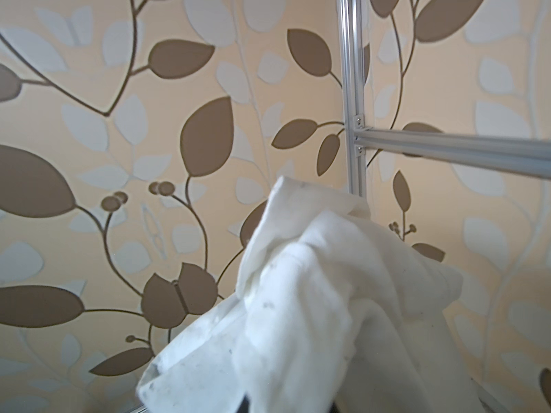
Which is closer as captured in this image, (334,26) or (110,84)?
(110,84)

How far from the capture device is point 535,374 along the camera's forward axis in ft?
1.100

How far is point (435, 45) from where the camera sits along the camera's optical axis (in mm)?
339

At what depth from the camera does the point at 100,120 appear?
15.34 inches

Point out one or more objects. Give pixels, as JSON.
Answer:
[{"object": "cloth", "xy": [307, 304]}]

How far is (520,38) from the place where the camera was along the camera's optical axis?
251mm

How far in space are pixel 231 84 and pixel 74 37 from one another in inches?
9.04

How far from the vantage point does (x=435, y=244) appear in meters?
0.436

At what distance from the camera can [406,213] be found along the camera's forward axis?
0.481 metres

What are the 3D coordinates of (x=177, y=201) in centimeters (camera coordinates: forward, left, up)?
(47.0, 19.2, 1.0)

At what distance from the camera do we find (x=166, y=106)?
0.414 m

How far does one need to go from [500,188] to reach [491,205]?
0.028 metres

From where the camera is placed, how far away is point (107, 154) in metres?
0.407

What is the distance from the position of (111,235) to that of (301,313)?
489 mm

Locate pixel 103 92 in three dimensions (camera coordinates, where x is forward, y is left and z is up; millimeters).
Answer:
(379, 273, 171)

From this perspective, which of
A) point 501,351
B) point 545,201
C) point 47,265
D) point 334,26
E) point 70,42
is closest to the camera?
point 545,201

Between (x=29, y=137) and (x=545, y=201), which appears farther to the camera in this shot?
(x=29, y=137)

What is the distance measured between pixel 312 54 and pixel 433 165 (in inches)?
12.37
